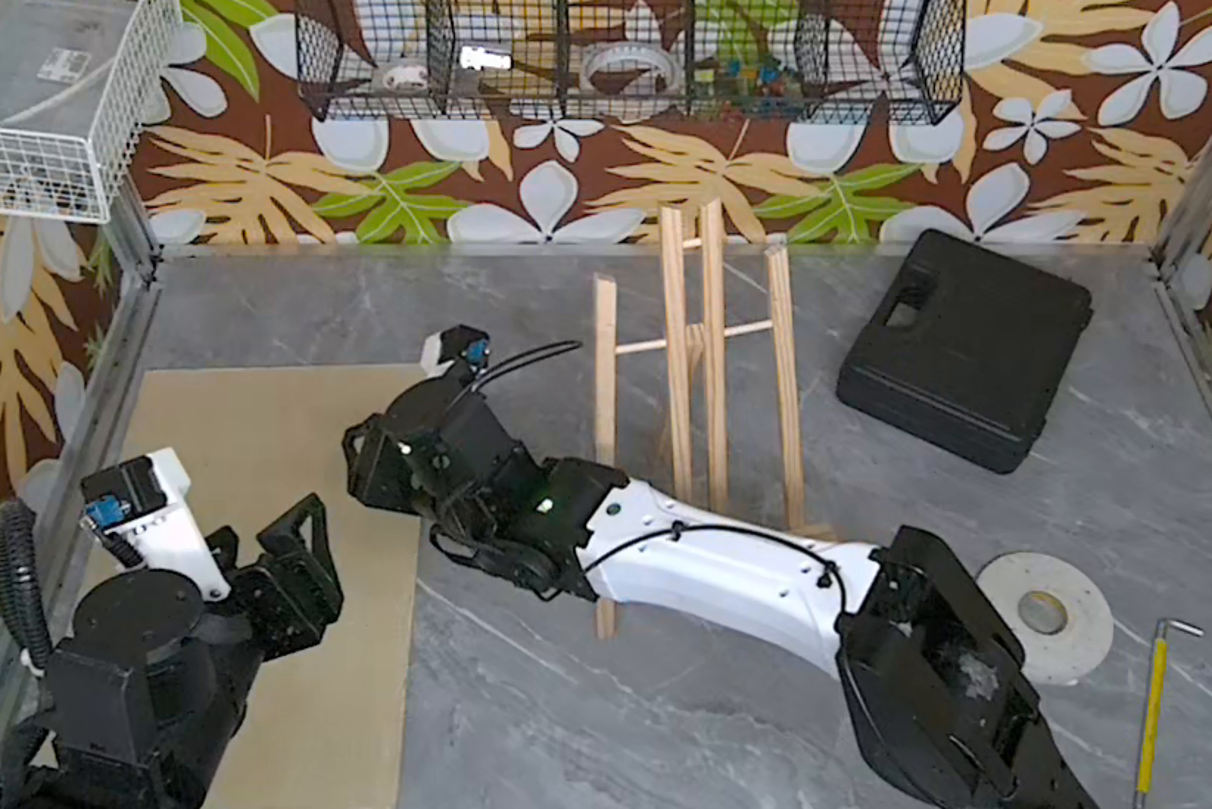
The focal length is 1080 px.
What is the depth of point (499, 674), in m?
0.921
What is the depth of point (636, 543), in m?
0.633
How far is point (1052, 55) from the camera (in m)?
1.071
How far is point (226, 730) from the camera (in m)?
0.558
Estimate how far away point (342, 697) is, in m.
0.905
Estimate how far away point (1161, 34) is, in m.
1.053
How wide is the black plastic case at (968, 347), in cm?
20.0
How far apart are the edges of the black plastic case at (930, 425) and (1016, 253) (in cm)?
24.6
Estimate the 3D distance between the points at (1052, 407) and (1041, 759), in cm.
55.2
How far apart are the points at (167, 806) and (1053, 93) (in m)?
1.023
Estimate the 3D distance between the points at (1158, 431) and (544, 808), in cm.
70.2
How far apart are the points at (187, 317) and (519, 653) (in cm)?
54.7
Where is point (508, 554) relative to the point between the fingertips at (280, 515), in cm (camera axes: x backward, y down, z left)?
2.1, 2.2, -15.1
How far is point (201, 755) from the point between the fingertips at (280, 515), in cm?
19.4
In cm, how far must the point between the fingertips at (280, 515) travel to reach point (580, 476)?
19.8
